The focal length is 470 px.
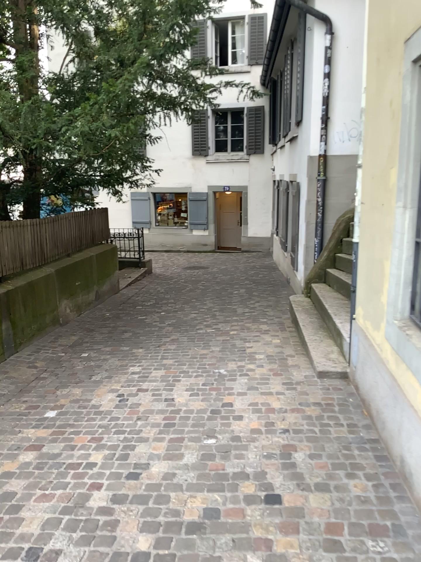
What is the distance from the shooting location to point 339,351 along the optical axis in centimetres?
447

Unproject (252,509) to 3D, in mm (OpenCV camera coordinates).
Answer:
(211, 1163, 2322)

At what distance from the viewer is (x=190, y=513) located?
2.33 meters

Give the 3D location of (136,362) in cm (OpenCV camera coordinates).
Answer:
(-73, 86, 462)

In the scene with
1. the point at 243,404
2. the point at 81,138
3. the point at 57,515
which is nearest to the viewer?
the point at 57,515

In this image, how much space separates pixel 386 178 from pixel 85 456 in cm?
255

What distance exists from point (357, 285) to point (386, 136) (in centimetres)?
111

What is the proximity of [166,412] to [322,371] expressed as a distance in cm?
143

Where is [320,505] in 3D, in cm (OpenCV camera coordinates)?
(55, 114, 232)

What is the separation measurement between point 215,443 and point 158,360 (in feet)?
5.83

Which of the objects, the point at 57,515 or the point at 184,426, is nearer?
the point at 57,515

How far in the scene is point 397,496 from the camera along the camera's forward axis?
2359 mm

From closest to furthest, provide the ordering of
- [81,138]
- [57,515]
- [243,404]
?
[57,515]
[243,404]
[81,138]

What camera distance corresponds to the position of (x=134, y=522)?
2285mm

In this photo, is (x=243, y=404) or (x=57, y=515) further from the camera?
(x=243, y=404)

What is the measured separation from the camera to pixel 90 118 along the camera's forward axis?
427cm

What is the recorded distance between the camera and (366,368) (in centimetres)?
327

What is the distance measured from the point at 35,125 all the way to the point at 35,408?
2.38 metres

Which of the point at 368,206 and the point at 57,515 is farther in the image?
the point at 368,206

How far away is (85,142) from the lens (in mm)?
4531

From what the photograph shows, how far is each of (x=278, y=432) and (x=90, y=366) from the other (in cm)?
218

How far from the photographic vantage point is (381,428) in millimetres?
2820

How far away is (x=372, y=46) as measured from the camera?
10.5 feet
